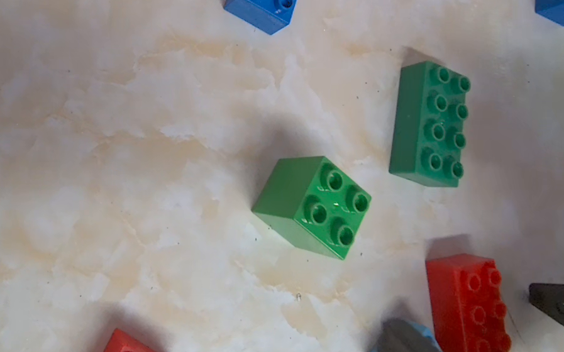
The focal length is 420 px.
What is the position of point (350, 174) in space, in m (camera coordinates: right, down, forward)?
(0.035, -0.003, 0.259)

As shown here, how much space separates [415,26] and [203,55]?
14.9 centimetres

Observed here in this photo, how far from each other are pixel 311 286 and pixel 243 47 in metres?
0.124

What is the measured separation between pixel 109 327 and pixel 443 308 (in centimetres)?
18.8

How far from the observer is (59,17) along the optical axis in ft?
0.559

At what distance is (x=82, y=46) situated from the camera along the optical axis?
176mm

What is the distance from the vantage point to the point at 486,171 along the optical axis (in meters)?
0.317

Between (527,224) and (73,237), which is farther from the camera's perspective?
(527,224)

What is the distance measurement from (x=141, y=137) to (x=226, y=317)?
0.092m

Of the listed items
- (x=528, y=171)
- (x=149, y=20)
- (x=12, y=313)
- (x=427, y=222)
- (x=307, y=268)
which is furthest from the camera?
(x=528, y=171)

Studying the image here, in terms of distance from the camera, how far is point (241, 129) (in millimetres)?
222

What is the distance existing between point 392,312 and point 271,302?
0.255ft

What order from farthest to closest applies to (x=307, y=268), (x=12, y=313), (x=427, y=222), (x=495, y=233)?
(x=495, y=233) → (x=427, y=222) → (x=307, y=268) → (x=12, y=313)

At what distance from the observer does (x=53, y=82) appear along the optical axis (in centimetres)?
16.9

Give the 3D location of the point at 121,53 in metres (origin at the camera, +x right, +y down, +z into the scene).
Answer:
(-0.077, -0.055, 0.187)

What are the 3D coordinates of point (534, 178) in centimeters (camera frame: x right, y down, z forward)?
(16.2, -0.3, 34.2)

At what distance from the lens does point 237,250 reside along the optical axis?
22.0 centimetres

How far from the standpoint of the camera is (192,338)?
8.13 inches

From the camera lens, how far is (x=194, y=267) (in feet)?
0.679

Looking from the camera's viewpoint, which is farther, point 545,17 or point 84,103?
point 545,17

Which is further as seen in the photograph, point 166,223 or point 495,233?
point 495,233

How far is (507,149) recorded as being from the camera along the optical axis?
12.97 inches

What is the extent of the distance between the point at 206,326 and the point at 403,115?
16.1 cm
